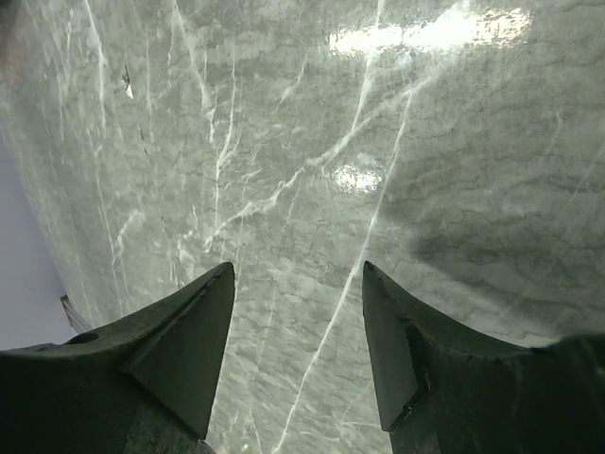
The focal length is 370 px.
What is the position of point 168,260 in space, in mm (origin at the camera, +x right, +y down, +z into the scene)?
(-125, 31, 328)

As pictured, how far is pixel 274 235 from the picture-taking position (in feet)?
0.70

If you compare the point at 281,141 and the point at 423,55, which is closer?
the point at 423,55

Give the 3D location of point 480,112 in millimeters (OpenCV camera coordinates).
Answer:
(55, -36, 119)

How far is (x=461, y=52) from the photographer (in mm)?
117

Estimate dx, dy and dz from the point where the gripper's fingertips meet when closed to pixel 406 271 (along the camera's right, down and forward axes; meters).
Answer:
(0.047, 0.002, 0.012)

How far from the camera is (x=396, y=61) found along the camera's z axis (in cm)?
13.1

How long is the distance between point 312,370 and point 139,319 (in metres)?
0.17

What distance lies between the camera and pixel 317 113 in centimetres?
16.3

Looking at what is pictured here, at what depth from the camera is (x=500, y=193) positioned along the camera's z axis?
0.407ft

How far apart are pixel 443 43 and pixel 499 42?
1.7cm

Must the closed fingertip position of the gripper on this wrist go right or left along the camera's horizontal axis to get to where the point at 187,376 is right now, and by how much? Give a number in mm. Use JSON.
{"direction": "left", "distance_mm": 25}

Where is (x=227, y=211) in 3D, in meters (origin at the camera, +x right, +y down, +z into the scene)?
(-0.053, -0.009, 0.237)

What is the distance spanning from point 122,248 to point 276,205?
273 millimetres

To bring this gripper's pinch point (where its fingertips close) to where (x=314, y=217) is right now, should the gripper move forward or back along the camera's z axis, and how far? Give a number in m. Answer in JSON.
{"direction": "forward", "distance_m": 0.038}

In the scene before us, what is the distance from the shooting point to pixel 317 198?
181 mm

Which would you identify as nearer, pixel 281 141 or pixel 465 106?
pixel 465 106

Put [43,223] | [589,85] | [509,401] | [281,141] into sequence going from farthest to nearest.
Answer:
1. [43,223]
2. [281,141]
3. [589,85]
4. [509,401]

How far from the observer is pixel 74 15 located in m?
0.28

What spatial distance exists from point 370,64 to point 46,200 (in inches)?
23.44

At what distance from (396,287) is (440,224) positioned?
4.3 cm

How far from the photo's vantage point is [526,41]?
10.5cm

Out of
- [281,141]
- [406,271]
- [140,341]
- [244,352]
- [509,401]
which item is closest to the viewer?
[509,401]

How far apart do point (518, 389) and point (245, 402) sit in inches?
13.02

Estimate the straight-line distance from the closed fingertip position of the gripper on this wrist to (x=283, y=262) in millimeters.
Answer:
70

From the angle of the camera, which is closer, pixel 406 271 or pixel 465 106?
pixel 465 106

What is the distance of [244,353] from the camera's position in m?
0.29
